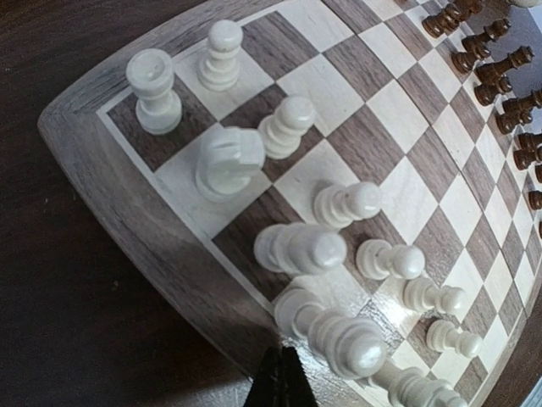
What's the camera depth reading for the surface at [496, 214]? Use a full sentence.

From where the picture was taken, the surface at [496, 214] is about 14.4 centimetres away.

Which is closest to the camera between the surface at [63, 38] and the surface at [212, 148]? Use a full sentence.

Between the surface at [63, 38] and the surface at [212, 148], the one closer to the camera is the surface at [212, 148].

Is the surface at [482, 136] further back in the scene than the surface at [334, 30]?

yes

